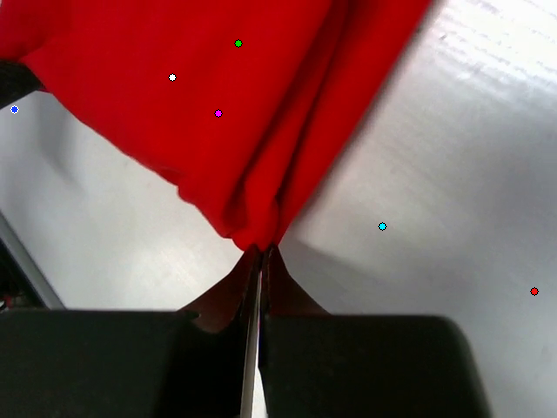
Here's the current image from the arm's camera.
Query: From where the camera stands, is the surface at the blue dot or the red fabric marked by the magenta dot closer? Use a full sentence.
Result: In this photo, of the surface at the blue dot and the red fabric marked by the magenta dot, the one closer to the camera is the red fabric marked by the magenta dot.
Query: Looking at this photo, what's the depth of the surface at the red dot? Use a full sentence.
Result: The distance from the camera to the surface at the red dot comes out to 0.107 metres.
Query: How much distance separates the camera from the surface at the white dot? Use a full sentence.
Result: The surface at the white dot lies at roughly 0.154 metres from the camera.
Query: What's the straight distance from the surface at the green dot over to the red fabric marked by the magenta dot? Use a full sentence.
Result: In the real scene, the surface at the green dot and the red fabric marked by the magenta dot are separated by 0.028 metres, point to point.
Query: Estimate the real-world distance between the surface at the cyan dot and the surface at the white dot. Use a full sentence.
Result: The direct distance between the surface at the cyan dot and the surface at the white dot works out to 0.113 metres.
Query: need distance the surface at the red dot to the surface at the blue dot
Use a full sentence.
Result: In the real scene, the surface at the red dot and the surface at the blue dot are separated by 0.401 metres, point to point.
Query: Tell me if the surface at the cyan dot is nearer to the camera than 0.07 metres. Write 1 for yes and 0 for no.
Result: 0
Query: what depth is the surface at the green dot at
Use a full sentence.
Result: The surface at the green dot is at a depth of 0.130 metres.
